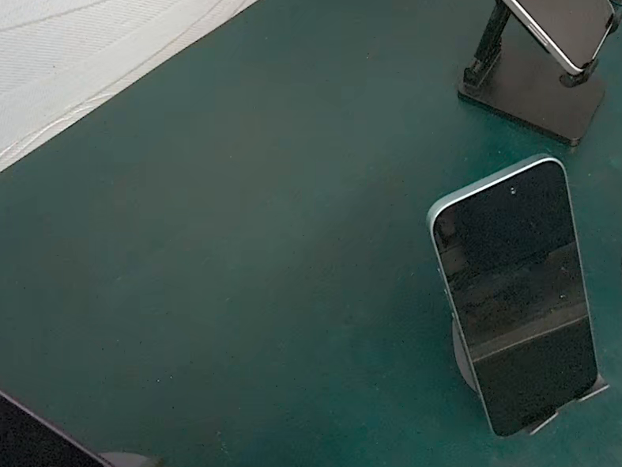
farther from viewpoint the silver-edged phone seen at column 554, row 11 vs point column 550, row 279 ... The silver-edged phone seen at column 554, row 11
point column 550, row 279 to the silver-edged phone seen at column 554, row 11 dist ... 19.1 cm
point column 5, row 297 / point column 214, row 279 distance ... 15.8 cm
